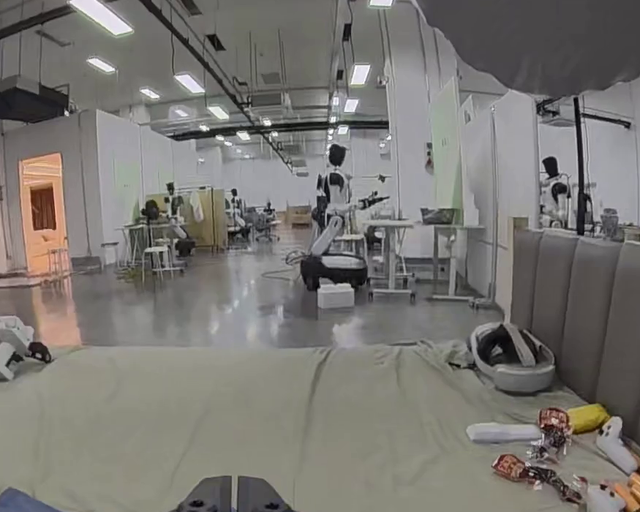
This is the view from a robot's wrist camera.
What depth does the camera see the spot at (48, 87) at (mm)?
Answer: Roughly 6397 mm.
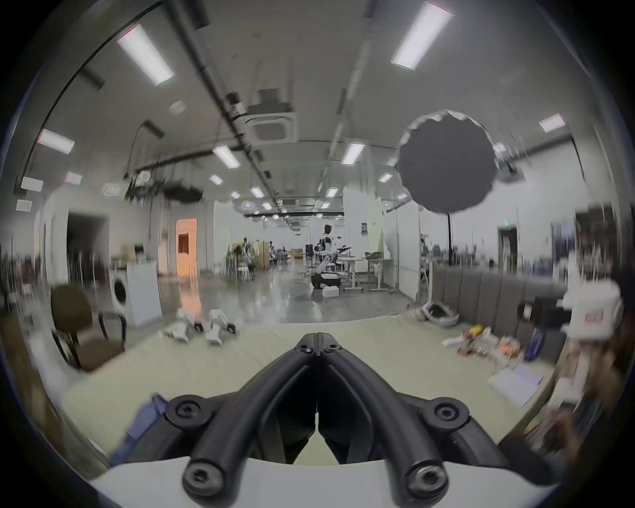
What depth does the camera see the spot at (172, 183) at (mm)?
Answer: Roughly 5099 mm.
